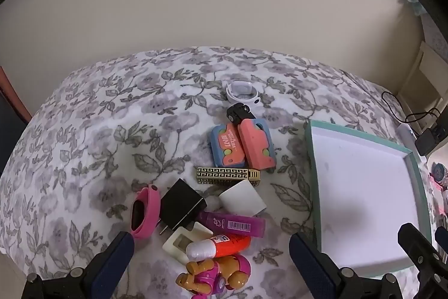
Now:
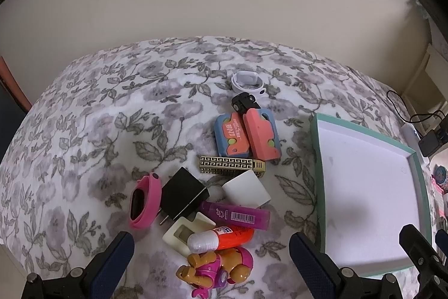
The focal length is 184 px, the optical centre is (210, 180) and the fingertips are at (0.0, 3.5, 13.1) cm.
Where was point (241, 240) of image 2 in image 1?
[238, 247]
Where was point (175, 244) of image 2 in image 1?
[174, 253]
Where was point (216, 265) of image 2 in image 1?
[214, 272]
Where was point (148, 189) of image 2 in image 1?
[147, 200]
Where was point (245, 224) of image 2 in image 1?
[241, 232]
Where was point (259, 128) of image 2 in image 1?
[254, 138]
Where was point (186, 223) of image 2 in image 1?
[184, 232]
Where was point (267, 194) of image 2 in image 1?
[263, 203]
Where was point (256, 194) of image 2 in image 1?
[252, 203]
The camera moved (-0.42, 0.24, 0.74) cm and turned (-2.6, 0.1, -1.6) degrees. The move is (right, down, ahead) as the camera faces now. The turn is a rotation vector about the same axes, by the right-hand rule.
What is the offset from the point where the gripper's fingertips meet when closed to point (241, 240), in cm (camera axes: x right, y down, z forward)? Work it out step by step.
Match in image 1: (238, 247)
Lens distortion: small
With the camera's turn undone = (238, 247) rotated by (2.6, -0.1, 1.6) degrees = (236, 238)
Shift in x = 236 - 241 = -5 px, too small to triangulate
Depth by eye ≈ 17.5 cm
Right of the camera ≈ 3.1 cm
Down from the camera ≈ 5.9 cm
From the fingertips = (right, down, depth) - fingertips = (3.1, 5.9, 17.5) - (0.0, 3.5, 13.1) = (3.1, 2.4, 4.4) cm
If I closed now, would that point be between the fingertips? no
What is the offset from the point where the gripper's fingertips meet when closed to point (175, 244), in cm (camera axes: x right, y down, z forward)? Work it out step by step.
Match in image 1: (174, 253)
Lens distortion: small
With the camera's turn undone = (174, 253) rotated by (2.6, -0.1, 1.6) degrees = (172, 243)
Shift in x = 172 - 175 = -3 px, too small to triangulate
Depth by eye ≈ 17.5 cm
Right of the camera ≈ -3.6 cm
Down from the camera ≈ 6.4 cm
From the fingertips = (right, down, depth) - fingertips = (-3.6, 6.4, 17.5) - (0.0, 3.5, 13.1) = (-3.6, 2.9, 4.4) cm
If I closed now, would that point be between the fingertips? no
